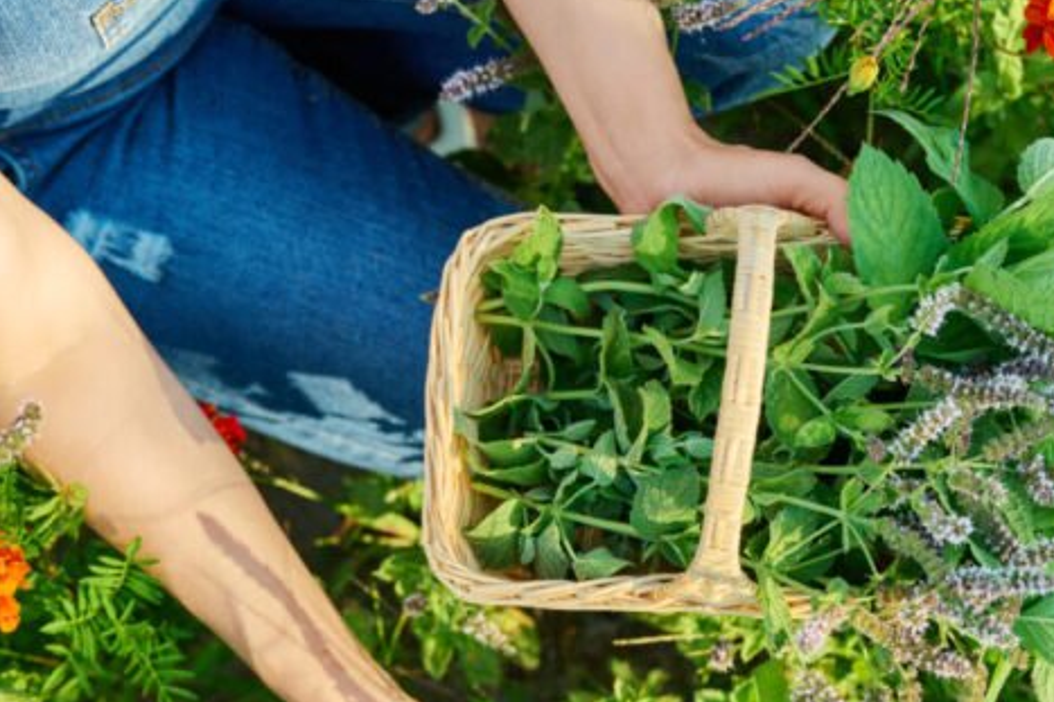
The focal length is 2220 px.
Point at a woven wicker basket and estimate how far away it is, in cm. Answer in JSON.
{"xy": [490, 378], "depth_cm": 127.4}
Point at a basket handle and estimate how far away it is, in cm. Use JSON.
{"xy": [739, 387], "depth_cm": 110.1}
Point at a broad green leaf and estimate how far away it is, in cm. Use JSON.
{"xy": [892, 222], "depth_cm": 113.7}
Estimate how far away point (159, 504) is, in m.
1.28
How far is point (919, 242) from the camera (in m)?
1.15
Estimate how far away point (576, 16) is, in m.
1.25
